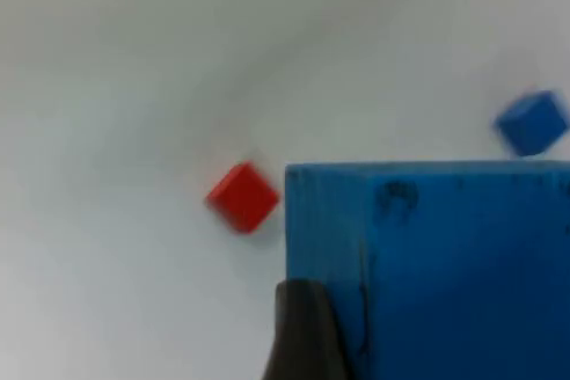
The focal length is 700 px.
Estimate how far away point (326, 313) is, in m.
0.100
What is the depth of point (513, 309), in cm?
9.0
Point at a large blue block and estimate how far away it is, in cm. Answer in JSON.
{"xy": [454, 280], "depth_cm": 8.9}
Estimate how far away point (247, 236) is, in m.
0.419
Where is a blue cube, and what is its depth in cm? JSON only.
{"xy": [534, 122], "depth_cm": 43.8}
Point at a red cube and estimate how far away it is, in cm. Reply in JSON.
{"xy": [245, 196], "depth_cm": 39.4}
